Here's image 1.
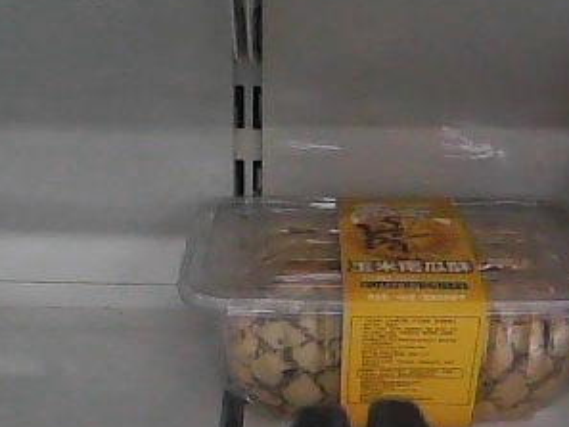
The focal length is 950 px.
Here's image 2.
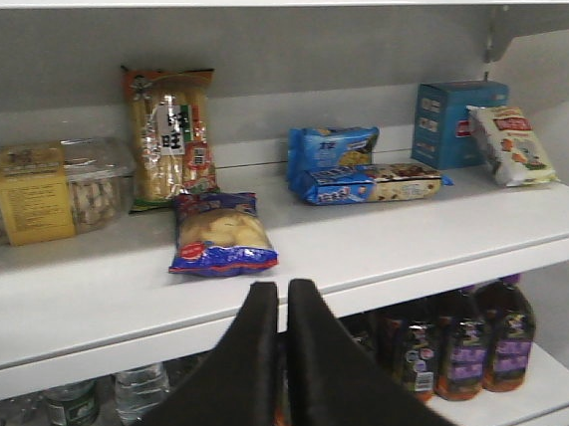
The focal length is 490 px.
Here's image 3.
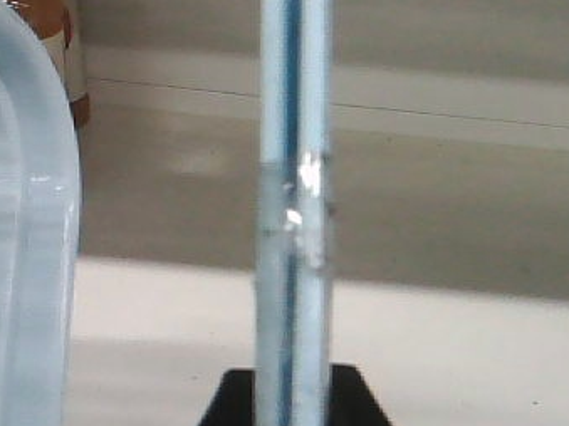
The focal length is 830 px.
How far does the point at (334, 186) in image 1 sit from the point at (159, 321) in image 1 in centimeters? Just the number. 14.9
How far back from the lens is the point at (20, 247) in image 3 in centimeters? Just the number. 21.9
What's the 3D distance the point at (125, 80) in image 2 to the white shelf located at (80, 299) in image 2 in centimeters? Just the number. 32.6
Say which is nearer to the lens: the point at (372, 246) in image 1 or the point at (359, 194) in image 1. point at (372, 246) in image 1
